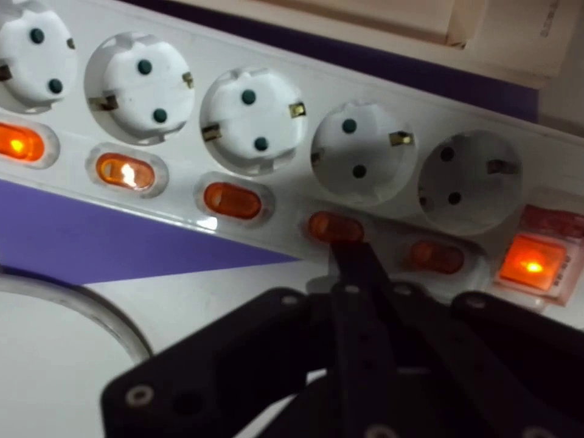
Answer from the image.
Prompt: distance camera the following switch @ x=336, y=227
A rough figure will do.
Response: 17 cm.

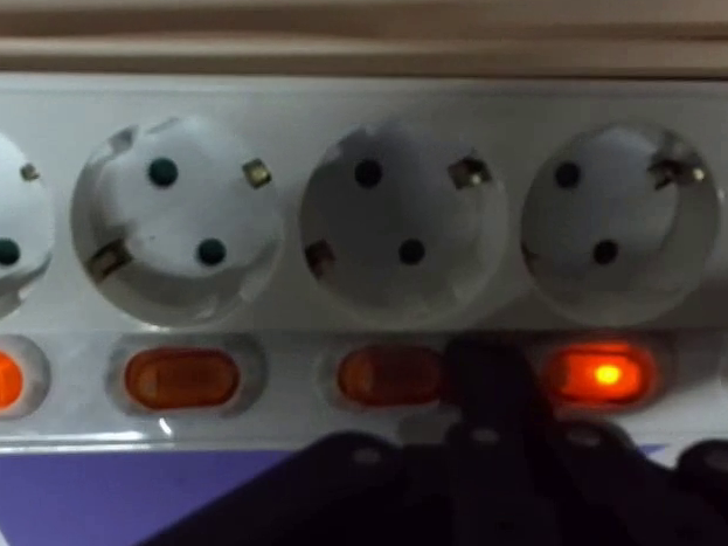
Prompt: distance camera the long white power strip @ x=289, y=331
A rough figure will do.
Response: 16 cm.

